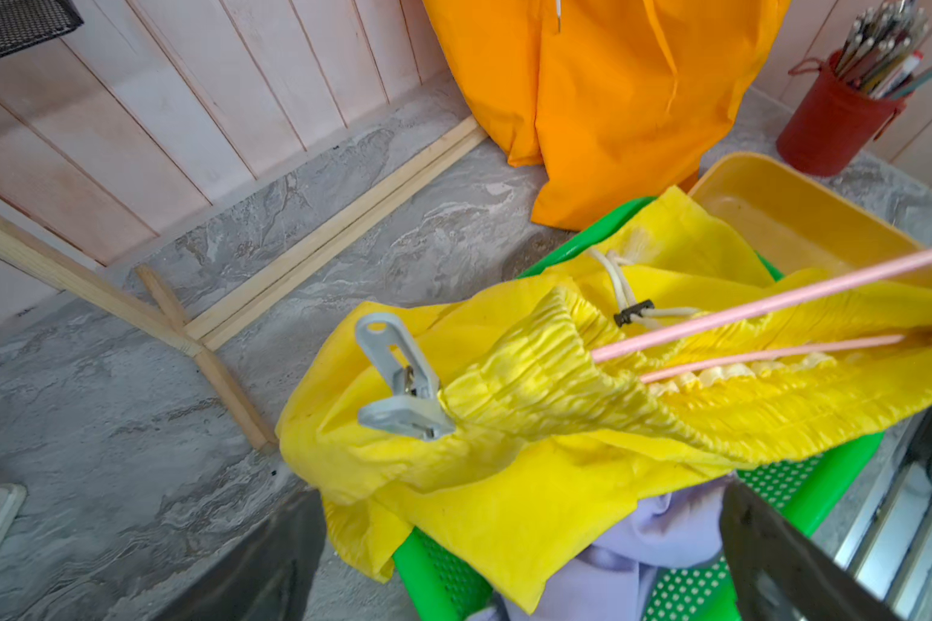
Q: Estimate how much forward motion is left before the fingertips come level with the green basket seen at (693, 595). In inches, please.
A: 3.5
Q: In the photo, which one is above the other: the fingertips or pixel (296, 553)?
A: the fingertips
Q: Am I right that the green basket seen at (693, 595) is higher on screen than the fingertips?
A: no
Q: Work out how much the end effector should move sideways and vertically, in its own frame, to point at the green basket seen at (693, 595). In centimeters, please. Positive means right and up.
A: (11.6, -21.4)
